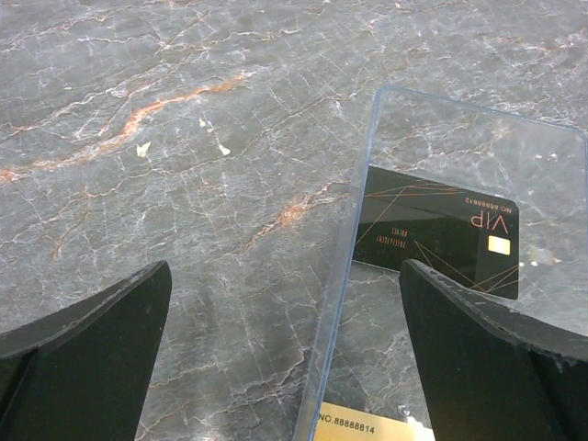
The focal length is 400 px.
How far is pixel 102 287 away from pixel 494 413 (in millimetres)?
179

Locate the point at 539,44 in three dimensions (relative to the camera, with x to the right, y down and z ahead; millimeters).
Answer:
(178, -128, 288)

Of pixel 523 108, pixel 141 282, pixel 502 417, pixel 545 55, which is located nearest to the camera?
pixel 502 417

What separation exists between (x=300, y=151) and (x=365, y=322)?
105 millimetres

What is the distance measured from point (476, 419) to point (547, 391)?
0.031 metres

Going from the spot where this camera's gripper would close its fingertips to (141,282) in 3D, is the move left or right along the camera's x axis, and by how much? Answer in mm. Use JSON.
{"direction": "left", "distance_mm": 43}

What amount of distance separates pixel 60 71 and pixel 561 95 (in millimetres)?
333

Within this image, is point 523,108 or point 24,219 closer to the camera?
point 24,219

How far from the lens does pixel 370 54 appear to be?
275 mm

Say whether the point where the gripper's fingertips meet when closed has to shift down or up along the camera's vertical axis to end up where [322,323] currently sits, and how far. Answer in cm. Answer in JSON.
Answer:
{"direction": "down", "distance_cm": 3.2}

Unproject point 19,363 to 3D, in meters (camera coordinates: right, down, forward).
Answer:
(-0.046, 0.024, 0.066)

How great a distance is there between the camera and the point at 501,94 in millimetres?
265

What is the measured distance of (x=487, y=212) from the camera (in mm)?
224

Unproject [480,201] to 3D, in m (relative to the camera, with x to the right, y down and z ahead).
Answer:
(0.106, -0.011, 0.227)

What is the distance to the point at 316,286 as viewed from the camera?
0.204 m

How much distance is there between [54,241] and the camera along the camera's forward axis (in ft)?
0.676

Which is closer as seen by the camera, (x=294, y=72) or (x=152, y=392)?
(x=152, y=392)

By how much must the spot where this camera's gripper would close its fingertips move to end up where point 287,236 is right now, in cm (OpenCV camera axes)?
(-0.1, -1.0, 6.5)

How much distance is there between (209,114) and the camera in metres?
0.246

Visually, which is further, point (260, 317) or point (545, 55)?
point (545, 55)

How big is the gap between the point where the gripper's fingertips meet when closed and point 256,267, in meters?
0.059

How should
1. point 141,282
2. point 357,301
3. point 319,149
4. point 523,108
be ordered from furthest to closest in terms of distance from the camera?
point 523,108, point 319,149, point 357,301, point 141,282

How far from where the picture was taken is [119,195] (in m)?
0.220

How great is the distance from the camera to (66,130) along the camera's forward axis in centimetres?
23.6

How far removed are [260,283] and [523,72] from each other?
0.765ft

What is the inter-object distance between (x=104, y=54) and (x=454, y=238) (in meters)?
0.249

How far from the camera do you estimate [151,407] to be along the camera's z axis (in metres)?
0.176
